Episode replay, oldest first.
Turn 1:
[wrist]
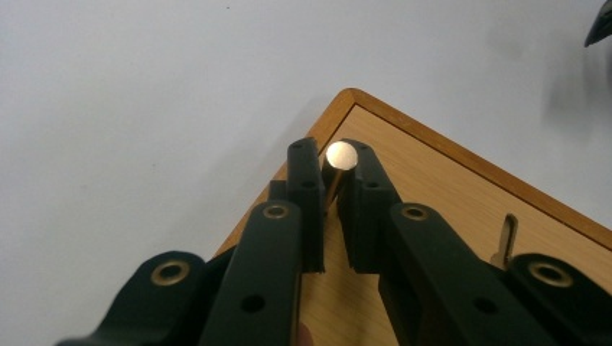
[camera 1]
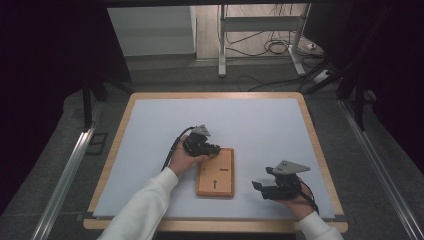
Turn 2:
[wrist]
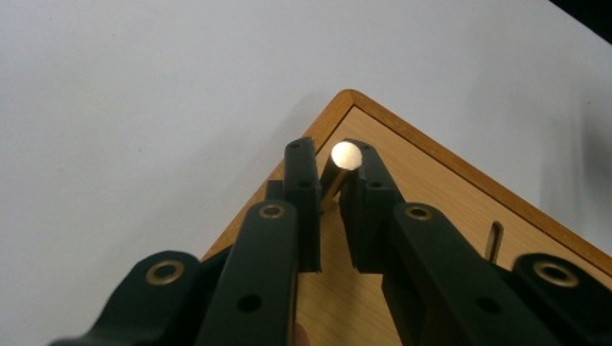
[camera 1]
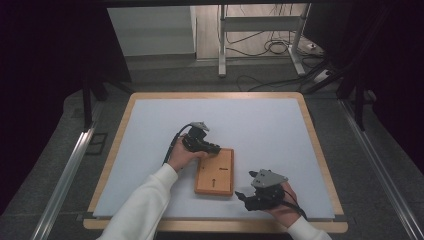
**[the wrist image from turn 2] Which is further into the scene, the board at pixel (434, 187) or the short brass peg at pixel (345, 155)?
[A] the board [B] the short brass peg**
[A]

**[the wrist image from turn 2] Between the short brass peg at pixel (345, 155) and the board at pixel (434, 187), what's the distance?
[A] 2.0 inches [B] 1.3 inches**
[A]

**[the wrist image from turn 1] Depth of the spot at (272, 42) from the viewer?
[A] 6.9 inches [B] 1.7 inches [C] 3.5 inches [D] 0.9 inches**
[A]

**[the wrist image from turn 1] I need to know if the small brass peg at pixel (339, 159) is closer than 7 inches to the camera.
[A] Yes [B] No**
[A]

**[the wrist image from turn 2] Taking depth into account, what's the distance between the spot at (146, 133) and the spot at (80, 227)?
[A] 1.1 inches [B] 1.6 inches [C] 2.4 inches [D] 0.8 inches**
[B]

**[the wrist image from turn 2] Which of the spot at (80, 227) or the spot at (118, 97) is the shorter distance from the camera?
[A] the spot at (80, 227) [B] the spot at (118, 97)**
[A]

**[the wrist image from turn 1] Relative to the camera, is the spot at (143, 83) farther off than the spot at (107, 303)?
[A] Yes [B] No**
[A]

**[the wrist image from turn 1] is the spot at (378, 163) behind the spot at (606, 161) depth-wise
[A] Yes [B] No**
[B]

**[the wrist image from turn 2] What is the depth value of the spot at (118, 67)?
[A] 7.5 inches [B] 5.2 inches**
[B]

